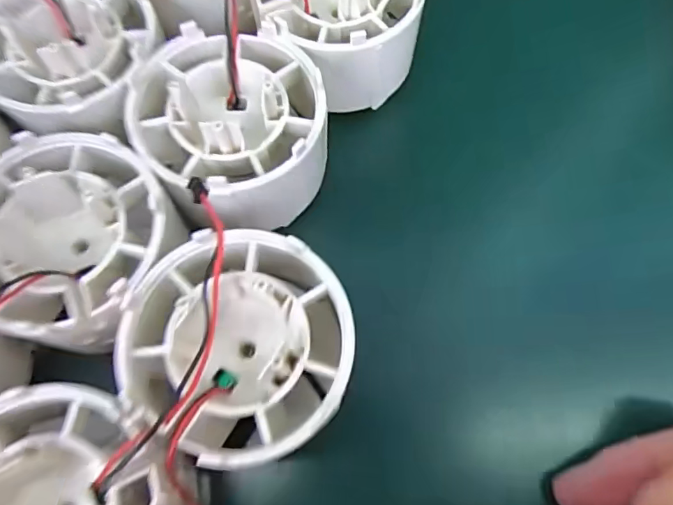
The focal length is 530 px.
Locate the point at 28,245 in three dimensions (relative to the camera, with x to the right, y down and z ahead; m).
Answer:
(-0.076, -0.002, 0.130)

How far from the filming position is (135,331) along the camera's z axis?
0.388 feet

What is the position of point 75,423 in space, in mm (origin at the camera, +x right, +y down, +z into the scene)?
(-56, 36, 112)

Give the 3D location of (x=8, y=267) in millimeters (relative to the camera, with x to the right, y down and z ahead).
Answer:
(-77, 4, 124)

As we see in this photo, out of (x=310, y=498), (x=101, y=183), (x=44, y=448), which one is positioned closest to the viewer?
(x=44, y=448)

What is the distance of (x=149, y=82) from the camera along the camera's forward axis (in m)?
0.143

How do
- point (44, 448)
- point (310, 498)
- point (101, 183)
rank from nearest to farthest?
point (44, 448) → point (101, 183) → point (310, 498)

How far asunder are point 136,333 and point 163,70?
7.2 cm

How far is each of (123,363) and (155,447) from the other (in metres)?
0.019

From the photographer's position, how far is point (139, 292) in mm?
119

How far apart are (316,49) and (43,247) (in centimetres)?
8.9

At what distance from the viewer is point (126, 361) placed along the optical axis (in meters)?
0.115

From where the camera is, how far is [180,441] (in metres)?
0.110

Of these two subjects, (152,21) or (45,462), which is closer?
(45,462)

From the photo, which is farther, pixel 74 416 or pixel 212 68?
pixel 212 68

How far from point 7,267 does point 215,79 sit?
0.233 feet

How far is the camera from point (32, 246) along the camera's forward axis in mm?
130

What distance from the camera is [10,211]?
0.130m

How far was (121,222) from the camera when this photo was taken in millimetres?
128

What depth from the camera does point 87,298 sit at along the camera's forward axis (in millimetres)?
123

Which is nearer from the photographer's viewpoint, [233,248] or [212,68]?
[233,248]

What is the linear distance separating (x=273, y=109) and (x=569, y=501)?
12.4 centimetres

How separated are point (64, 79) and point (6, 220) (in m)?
0.043
